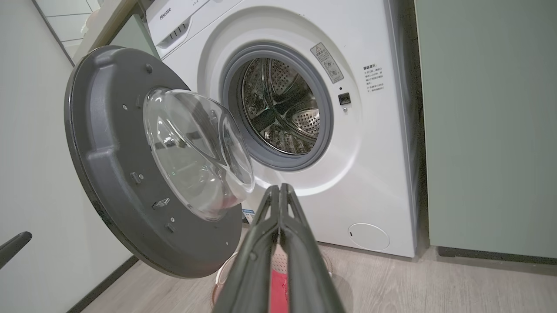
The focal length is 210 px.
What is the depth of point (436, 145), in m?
0.392
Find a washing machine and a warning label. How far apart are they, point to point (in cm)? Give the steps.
Washing machine: at (298, 62), depth ≈ 44.3 cm
Warning label: at (323, 57), depth ≈ 41.7 cm
Offset in the image plane ≈ 4.7 cm
Depth offset = 44.3 - 41.7 = 2.6 cm
Total distance = √(offset in the image plane² + depth offset²) = √(4.7² + 2.6²) = 5.4 cm
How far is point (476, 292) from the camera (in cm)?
46.3
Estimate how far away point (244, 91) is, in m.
0.656
